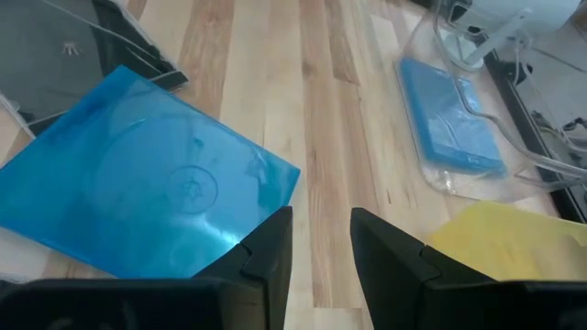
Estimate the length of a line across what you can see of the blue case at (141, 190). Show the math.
True span ~ 13.4 cm
Edge pixels: (97, 267), (191, 107)
Apparent span = sqrt((191 - 97)**2 + (267 - 107)**2) = 186 px
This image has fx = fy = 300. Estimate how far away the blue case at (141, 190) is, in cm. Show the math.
Distance = focal length * true span / apparent span = 300 * 13.4 / 186 = 21.6 cm
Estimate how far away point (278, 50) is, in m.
0.357
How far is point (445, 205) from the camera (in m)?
0.340
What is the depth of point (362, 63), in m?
0.413
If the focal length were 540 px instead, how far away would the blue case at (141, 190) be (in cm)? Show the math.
Distance = focal length * true span / apparent span = 540 * 13.4 / 186 = 38.9 cm
